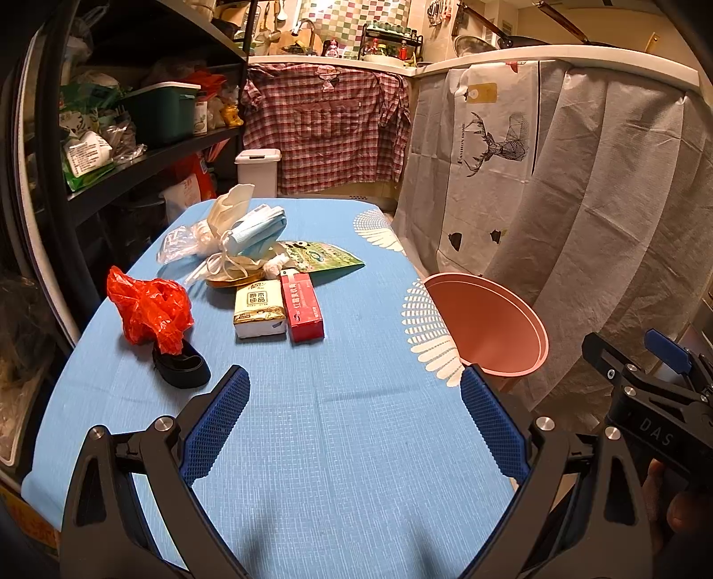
viewer distance to the spot at pixel (161, 271):
34 centimeters
range to the spot at pixel (455, 353):
28 centimeters
closest to lens, the spot at pixel (178, 386) or the spot at pixel (342, 315):
The spot at pixel (178, 386)
the spot at pixel (440, 169) depth from viewpoint:
84 centimeters
the spot at pixel (124, 320) vs the spot at pixel (158, 181) farther:
The spot at pixel (158, 181)
range the spot at pixel (455, 353) to the spot at pixel (124, 320):
36 centimeters
true distance the spot at pixel (178, 386) to the spot at pixel (342, 315):
20 centimeters
distance between the spot at pixel (158, 181) and the spot at pixel (440, 169):
88 centimeters
